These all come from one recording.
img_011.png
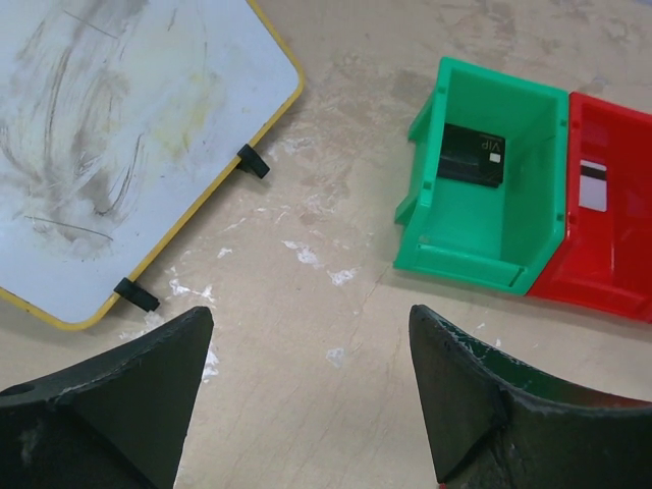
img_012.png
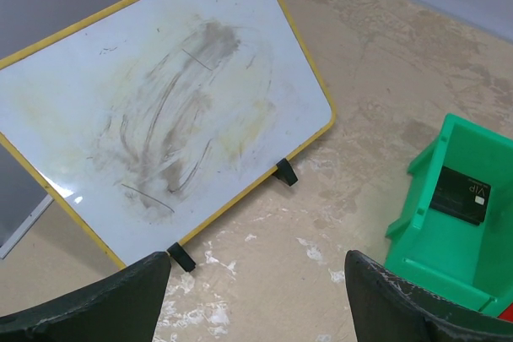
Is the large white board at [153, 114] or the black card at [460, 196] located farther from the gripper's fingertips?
The black card
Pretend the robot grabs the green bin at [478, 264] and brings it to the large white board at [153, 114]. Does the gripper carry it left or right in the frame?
Left
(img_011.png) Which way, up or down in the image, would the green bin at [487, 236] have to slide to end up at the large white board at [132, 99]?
Up
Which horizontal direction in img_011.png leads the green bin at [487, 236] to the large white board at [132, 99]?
Left
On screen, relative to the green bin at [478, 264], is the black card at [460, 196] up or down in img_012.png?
Up
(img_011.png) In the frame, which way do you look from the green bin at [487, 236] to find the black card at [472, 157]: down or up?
Up
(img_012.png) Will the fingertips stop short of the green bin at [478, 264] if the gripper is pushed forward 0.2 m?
No
